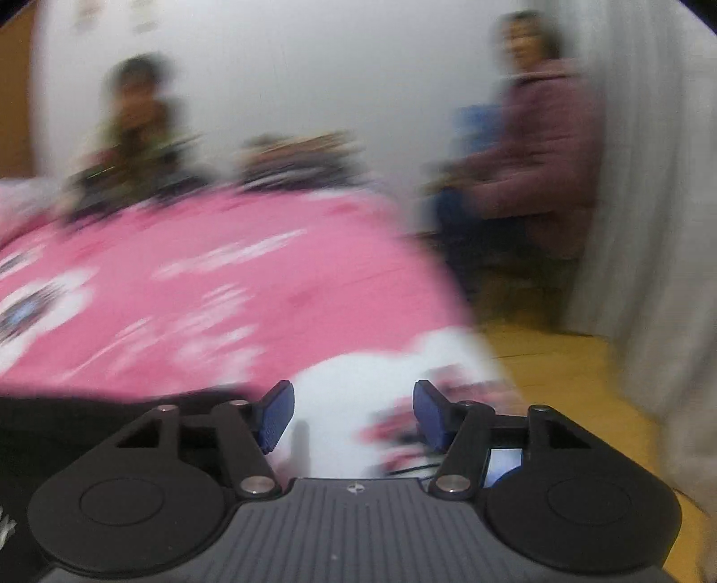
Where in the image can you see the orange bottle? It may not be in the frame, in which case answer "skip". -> skip
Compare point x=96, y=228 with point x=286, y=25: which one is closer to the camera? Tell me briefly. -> Looks like point x=96, y=228.
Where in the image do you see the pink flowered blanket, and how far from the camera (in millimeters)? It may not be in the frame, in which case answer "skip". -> x=224, y=278, 306 mm
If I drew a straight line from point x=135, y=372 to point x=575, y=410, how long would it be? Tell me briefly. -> About 948 mm, straight-line.
